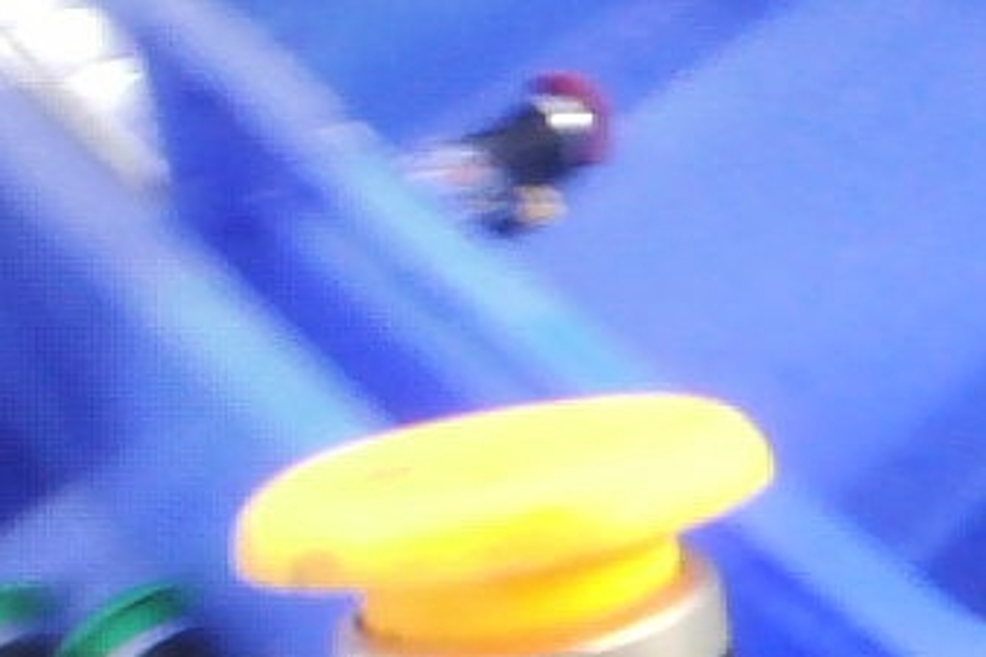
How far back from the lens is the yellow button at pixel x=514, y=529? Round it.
8 cm
